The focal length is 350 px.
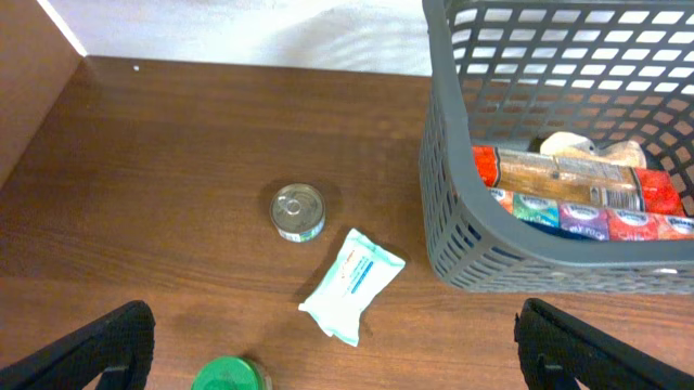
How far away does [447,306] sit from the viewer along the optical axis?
0.456 m

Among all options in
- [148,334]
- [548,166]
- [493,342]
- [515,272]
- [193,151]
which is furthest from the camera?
[193,151]

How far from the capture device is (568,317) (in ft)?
0.264

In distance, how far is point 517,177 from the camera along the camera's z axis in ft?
1.505

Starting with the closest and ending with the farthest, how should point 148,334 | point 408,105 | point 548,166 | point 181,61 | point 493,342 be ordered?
point 148,334 < point 493,342 < point 548,166 < point 408,105 < point 181,61

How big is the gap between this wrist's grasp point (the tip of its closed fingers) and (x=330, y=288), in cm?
35.4

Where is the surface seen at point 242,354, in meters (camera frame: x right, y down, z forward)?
(-0.128, 0.194, 0.426)

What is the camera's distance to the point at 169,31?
0.611 m

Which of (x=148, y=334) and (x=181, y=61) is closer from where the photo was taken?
(x=148, y=334)

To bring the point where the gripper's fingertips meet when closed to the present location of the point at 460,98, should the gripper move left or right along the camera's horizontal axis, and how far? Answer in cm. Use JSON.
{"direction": "right", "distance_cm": 8.2}

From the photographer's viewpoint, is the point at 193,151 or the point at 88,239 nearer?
the point at 88,239

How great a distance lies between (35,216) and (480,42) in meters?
0.648

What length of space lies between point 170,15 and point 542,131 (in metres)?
0.623

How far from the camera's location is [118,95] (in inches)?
24.31

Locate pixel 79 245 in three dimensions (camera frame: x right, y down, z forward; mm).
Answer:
(-374, 69, 487)

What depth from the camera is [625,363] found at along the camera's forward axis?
0.205 feet

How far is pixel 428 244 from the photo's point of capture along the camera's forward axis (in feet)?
1.486

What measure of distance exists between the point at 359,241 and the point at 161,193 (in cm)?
30.8

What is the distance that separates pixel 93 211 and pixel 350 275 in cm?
39.0

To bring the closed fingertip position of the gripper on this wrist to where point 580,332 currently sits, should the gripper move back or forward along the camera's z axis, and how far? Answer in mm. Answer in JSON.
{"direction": "back", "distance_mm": 21}

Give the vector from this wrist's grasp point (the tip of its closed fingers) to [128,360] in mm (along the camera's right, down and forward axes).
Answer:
(-50, 5, -14)

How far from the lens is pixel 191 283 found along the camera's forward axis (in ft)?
1.525

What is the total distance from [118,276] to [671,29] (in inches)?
28.51

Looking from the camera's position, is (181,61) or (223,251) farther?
(181,61)

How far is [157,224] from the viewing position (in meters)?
0.503

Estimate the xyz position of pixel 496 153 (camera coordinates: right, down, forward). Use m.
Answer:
(0.203, -0.058, 0.481)

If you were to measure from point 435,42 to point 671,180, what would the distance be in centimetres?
45.3
